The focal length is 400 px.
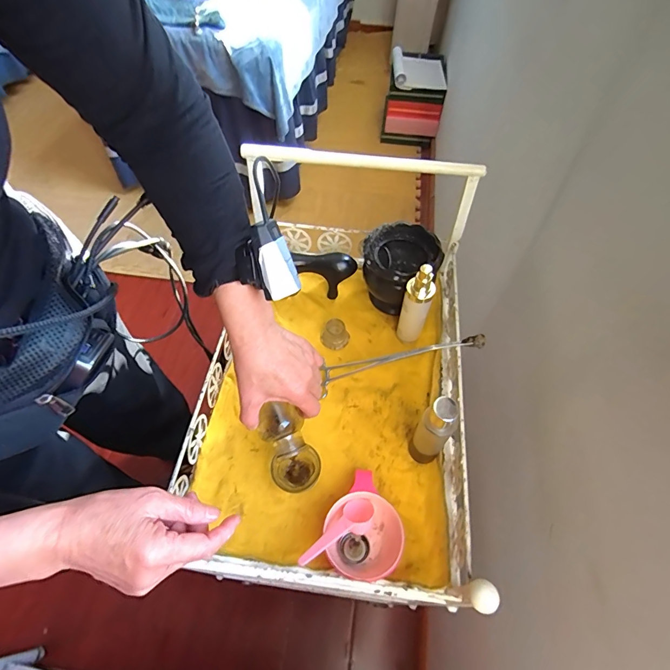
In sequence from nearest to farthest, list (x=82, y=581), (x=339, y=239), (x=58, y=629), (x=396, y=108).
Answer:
1. (x=339, y=239)
2. (x=58, y=629)
3. (x=82, y=581)
4. (x=396, y=108)

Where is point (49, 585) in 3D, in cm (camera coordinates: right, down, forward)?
(-70.9, 62.2, 98.6)

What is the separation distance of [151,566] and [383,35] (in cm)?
246.3

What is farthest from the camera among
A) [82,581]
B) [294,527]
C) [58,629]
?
[82,581]

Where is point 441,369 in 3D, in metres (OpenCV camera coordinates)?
(0.155, 0.051, 0.579)

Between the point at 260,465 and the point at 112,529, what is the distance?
8.50 inches

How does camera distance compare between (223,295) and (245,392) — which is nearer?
(223,295)

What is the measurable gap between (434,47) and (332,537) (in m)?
2.575

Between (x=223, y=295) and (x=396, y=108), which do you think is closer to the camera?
(x=223, y=295)

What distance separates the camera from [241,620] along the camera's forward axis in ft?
3.427

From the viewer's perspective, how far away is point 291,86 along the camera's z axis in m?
1.413

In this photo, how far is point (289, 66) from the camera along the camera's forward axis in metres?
1.400

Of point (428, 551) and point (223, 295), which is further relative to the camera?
point (428, 551)

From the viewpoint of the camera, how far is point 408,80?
1.595m

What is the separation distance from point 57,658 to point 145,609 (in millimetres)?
197

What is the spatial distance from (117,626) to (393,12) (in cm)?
256.0

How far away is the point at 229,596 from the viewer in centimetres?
110.1

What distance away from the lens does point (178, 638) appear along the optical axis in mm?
977

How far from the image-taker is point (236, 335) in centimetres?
39.2

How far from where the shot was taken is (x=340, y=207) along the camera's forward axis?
1.694 metres

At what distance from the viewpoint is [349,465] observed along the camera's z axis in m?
0.508

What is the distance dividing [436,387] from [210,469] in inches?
12.68

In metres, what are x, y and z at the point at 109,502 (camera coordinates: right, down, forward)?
(-0.181, 0.134, 0.319)
